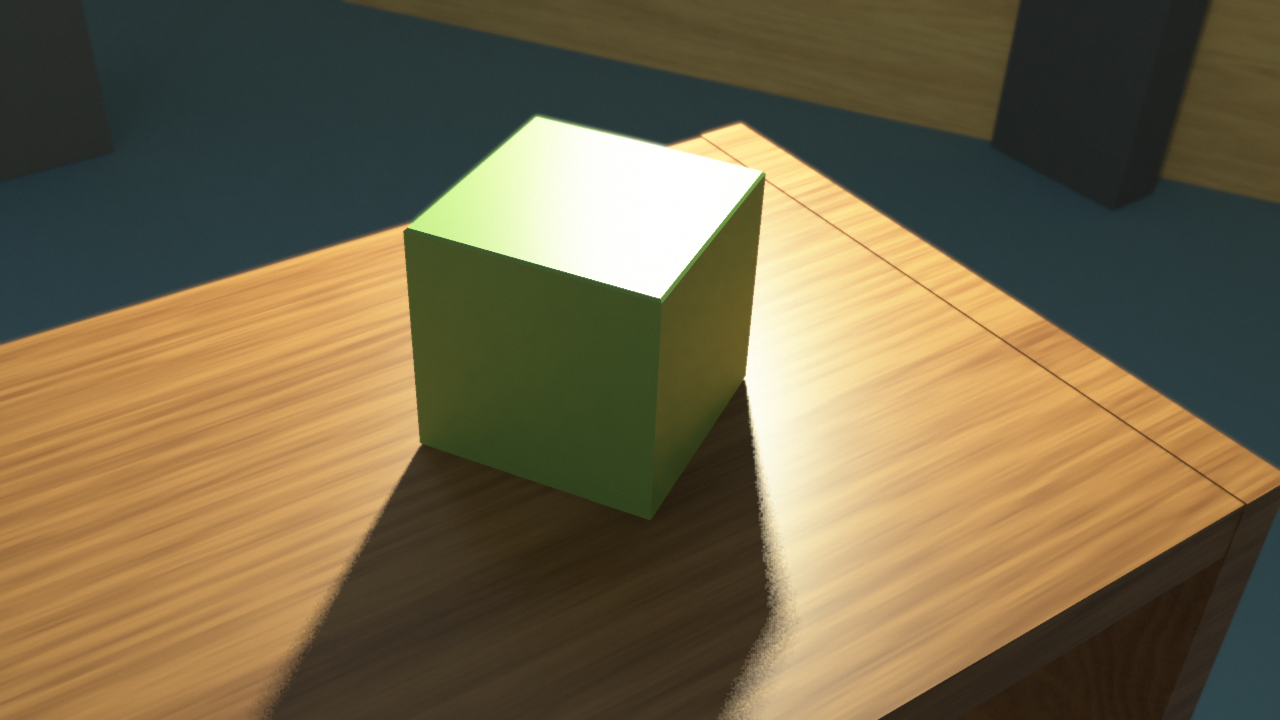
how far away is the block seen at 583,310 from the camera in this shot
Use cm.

about 27.0 cm

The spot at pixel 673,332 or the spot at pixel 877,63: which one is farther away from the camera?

the spot at pixel 877,63

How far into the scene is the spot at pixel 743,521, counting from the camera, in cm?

about 29.5 cm

